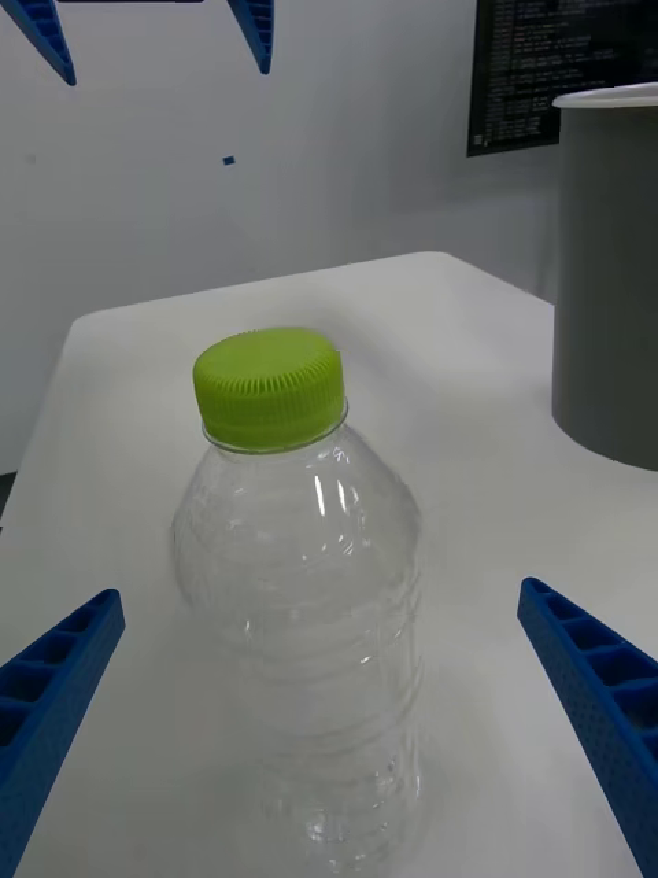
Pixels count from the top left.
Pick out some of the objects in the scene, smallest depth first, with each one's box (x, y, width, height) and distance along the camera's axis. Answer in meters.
- clear plastic bottle: [174, 329, 248, 549], 0.110 m
- gray trash bin: [552, 84, 106, 385], 0.373 m
- black monitor: [467, 0, 191, 156], 1.287 m

